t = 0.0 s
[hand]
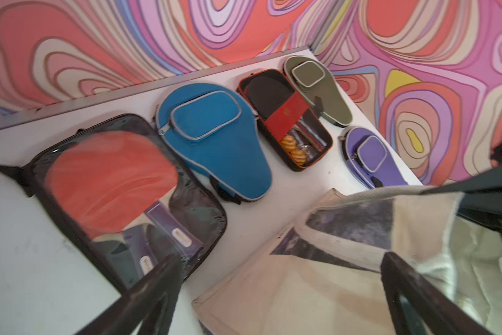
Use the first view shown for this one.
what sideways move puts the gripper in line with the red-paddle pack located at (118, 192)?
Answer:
254 mm left to line up with the red-paddle pack located at (118, 192).
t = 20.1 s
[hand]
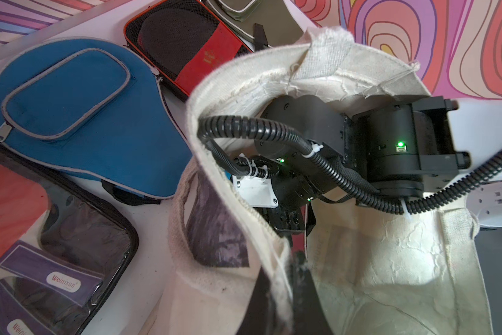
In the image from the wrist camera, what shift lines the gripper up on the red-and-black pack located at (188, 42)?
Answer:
Shift it 173 mm left and 83 mm up.
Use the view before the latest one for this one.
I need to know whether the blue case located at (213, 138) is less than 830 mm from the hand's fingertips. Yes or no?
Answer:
yes
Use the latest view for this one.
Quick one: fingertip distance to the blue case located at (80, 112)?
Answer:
Roughly 359 mm.
